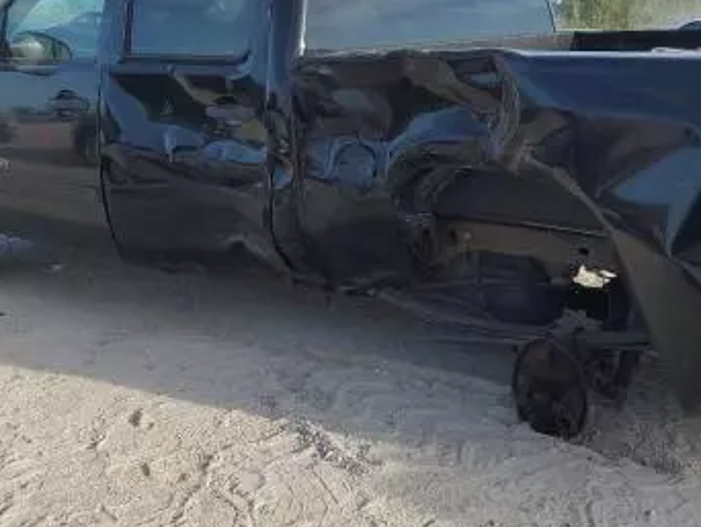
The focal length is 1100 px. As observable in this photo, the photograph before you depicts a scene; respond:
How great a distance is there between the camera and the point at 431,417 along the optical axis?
4.28 m

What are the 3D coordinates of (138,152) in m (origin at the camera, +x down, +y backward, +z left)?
(-0.50, -4.99, 0.95)

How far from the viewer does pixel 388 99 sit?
404cm

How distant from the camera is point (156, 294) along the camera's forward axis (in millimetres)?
6251

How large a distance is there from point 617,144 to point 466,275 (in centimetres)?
107

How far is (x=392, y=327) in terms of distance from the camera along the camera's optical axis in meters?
5.41

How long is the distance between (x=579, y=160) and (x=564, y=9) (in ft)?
13.6

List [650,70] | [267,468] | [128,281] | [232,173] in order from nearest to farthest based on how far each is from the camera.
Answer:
1. [650,70]
2. [267,468]
3. [232,173]
4. [128,281]

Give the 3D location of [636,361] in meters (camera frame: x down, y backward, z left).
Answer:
(0.36, -4.03, -1.05)

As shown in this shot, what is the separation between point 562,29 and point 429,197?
2.30 metres

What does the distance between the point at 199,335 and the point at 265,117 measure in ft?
4.59

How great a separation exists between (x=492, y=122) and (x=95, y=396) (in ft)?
6.81

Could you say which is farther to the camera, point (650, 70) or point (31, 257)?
point (31, 257)

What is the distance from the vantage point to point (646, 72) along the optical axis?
333cm

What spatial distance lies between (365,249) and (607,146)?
121 cm

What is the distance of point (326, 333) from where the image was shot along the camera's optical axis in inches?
211

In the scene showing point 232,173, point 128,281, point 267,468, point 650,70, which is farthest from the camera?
point 128,281

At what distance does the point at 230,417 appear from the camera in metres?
4.38

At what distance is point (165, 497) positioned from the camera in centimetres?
374

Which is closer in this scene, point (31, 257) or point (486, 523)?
point (486, 523)

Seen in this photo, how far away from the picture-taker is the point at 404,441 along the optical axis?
13.4 feet

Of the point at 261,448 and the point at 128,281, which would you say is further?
the point at 128,281

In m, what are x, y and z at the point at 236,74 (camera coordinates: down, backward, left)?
(-0.78, -4.55, 0.47)
